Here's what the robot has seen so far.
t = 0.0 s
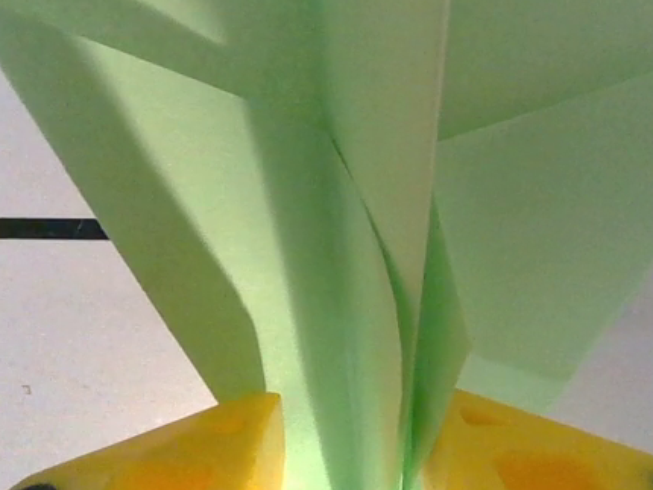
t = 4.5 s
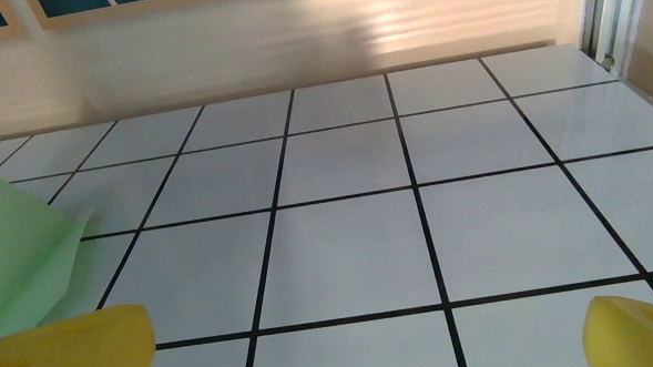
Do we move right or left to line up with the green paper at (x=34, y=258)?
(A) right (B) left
B
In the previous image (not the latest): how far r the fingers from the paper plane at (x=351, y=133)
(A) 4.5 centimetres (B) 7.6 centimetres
A
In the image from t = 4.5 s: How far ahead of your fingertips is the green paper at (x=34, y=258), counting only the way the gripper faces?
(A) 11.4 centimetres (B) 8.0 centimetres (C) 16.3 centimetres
C
